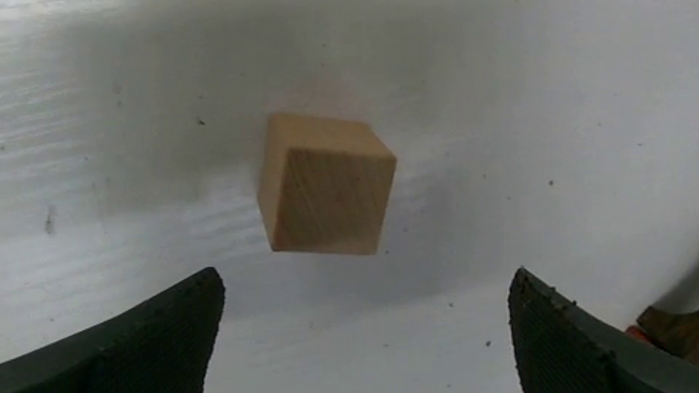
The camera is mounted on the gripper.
[request] Is the pale tan cube at <328, 170> less than 50 mm from the gripper's fingertips?
[reply] Yes
